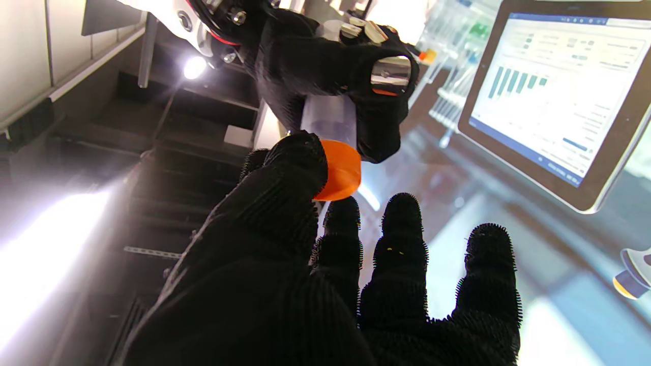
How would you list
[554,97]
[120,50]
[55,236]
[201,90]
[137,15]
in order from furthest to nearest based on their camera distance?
[201,90] > [120,50] > [55,236] > [137,15] > [554,97]

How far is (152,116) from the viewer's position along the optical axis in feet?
14.35

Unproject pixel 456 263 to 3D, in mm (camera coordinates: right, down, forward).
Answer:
(343, 207, 707)

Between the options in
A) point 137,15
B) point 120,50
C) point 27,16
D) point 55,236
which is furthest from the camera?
point 120,50

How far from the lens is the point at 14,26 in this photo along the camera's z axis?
2.36 meters

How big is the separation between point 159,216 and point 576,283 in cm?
348.2

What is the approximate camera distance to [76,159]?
330.5 centimetres

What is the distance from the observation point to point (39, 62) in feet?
9.11

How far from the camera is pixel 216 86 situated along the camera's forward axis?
492.3cm

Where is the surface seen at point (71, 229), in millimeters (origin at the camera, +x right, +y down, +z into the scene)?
(-2006, 379, 2196)

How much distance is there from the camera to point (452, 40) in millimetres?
882

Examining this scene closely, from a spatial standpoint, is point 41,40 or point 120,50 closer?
point 41,40

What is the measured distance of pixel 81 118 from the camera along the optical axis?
11.844ft

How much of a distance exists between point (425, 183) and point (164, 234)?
115.99 inches

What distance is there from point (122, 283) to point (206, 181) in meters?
1.90

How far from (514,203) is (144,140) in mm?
4147

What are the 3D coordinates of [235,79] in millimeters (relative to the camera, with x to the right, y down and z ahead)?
(-1579, -1870, 5033)

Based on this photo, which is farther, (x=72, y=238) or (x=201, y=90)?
(x=201, y=90)

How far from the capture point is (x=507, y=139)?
26.30 inches

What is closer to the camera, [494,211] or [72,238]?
[494,211]

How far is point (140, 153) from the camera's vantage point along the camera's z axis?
3476 millimetres

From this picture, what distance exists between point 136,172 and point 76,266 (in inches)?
50.55

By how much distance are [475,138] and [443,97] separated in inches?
7.57
